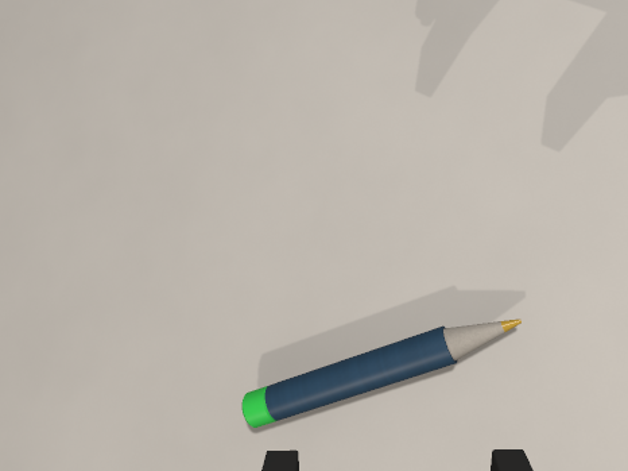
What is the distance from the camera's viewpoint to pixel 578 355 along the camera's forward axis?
0.196 m

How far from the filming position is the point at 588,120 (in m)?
0.212

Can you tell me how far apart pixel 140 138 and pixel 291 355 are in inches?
5.47

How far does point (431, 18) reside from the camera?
0.249 m

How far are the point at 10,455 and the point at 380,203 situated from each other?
20.9 cm

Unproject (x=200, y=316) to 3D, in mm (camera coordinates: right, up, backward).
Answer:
(-49, -35, -264)

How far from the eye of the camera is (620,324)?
193 millimetres

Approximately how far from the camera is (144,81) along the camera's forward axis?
312 millimetres

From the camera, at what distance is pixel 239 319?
0.255m

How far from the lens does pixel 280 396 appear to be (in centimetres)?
22.4

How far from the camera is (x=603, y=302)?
197 mm

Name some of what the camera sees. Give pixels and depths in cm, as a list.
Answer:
- marker (368, 371): 21.2 cm

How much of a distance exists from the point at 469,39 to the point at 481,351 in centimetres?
12.6

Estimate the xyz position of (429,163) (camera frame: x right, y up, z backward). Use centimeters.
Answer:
(4.6, 2.9, -23.5)
